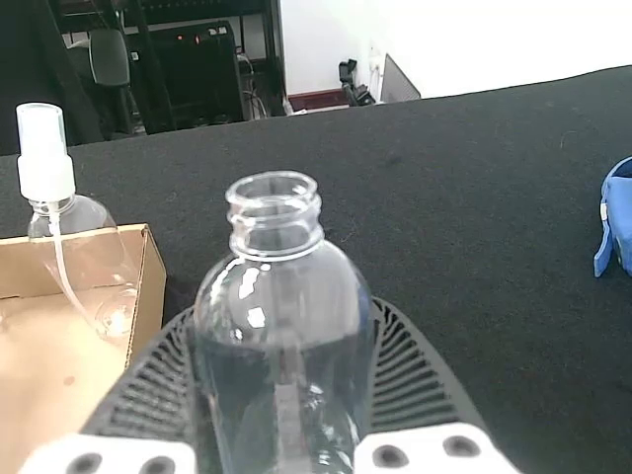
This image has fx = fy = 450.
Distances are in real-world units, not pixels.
Work out how far the point at (241,147) is from the point at (55,59). Tell me briefly. Answer: Around 52.3 cm, point to point.
is the camera less than 20 cm away from the point at (513,103)
(Y/N) Answer: N.
Depth estimate for the point at (55,59), please. Tell me briefly. Answer: I'd estimate 74.0 cm.
